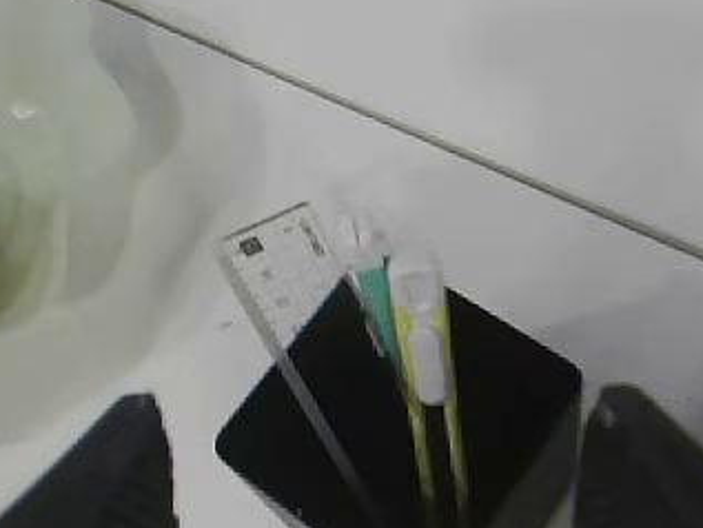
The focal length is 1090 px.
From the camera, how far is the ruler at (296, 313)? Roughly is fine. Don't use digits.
thirty centimetres
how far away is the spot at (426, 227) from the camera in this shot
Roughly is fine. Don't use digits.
forty-three centimetres
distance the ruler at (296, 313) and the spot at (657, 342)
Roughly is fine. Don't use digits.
sixteen centimetres
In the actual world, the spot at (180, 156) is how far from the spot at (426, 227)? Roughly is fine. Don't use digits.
eleven centimetres
